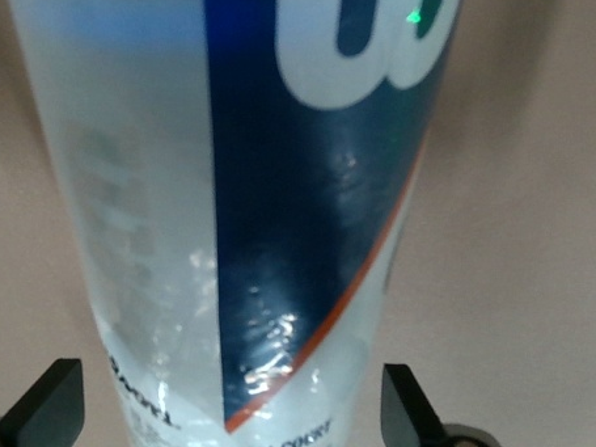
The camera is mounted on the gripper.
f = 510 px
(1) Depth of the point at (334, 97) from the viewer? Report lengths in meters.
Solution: It's about 0.065 m away.
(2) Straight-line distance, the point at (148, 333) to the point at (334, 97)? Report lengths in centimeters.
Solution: ~5.9 cm
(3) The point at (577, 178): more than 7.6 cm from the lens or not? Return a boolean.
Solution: true
